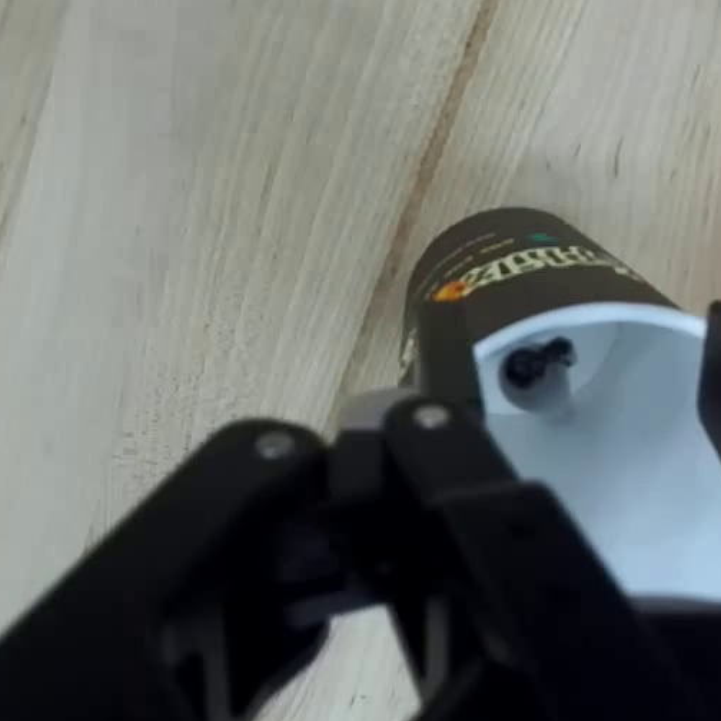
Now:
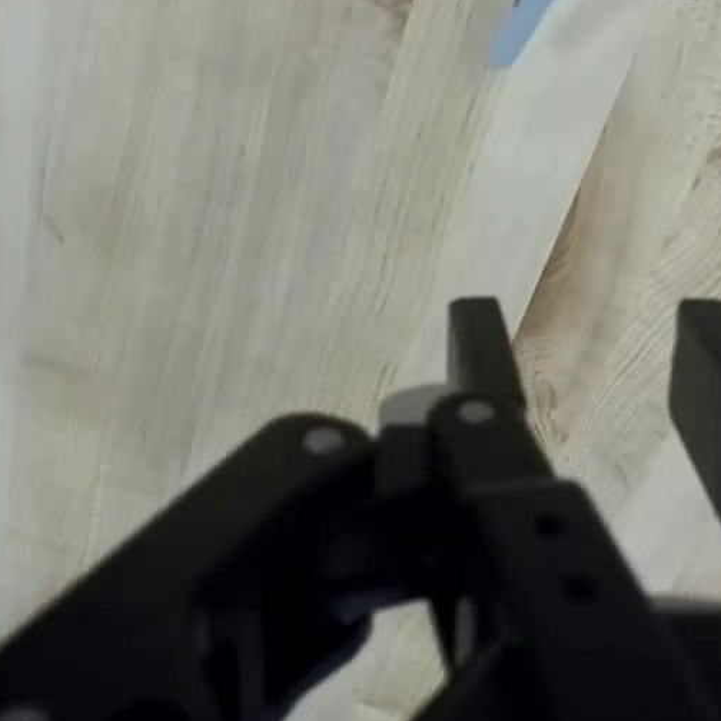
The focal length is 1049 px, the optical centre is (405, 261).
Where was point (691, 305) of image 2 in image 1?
moved
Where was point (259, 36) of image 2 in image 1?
out of view
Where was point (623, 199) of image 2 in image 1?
hidden
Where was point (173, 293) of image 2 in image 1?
out of view
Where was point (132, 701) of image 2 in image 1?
on the gripper
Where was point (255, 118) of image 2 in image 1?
out of view
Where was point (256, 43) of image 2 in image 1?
out of view
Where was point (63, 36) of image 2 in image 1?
out of view
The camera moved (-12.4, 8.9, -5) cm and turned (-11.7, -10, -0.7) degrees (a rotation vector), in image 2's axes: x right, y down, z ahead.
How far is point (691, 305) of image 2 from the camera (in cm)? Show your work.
Same point in image 1: it moved, so can't triangulate
Estimated depth ~ 16.3 cm
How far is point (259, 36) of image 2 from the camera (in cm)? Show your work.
Same point in image 1: out of view, so can't triangulate
Estimated depth ~ 39.8 cm
